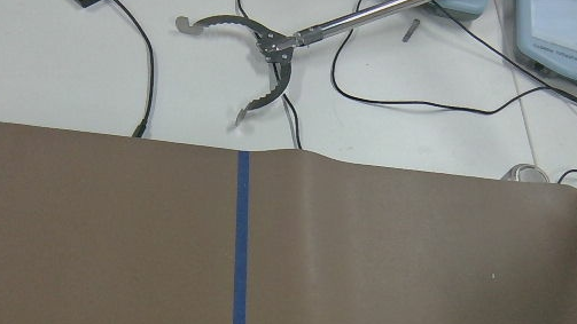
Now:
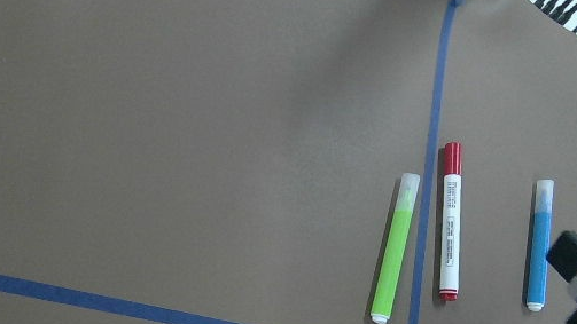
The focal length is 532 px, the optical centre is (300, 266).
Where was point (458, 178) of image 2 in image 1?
out of view
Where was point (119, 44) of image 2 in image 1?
out of view
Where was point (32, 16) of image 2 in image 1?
out of view
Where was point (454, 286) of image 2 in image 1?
out of view
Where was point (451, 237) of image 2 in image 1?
out of view
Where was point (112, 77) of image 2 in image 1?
out of view
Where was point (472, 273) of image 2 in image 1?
out of view
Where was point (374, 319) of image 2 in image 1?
out of view
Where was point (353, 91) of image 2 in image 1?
out of view
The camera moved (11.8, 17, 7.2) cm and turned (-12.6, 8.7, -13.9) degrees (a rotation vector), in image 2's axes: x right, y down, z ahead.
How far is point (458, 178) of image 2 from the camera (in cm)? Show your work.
Same point in image 1: out of view, so can't triangulate
Depth by eye: about 48.1 cm
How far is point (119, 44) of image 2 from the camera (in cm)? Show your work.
Same point in image 1: out of view, so can't triangulate
Depth by eye: about 37.5 cm
